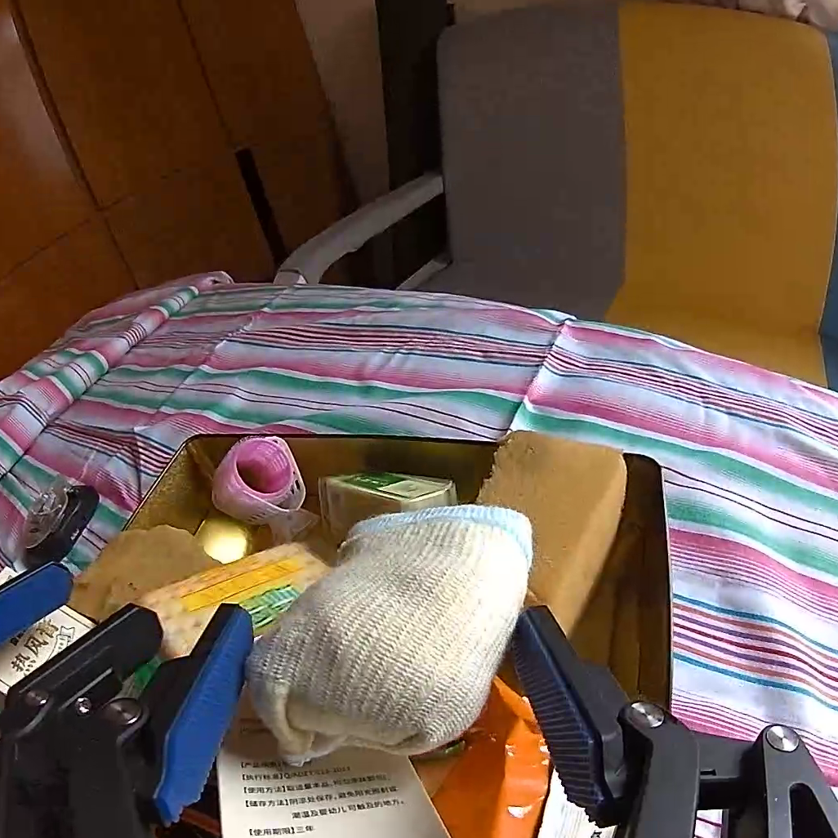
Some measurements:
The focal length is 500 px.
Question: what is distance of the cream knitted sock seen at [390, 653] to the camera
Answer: It's roughly 94 millimetres from the lens.

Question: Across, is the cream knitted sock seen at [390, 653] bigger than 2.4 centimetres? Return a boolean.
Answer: true

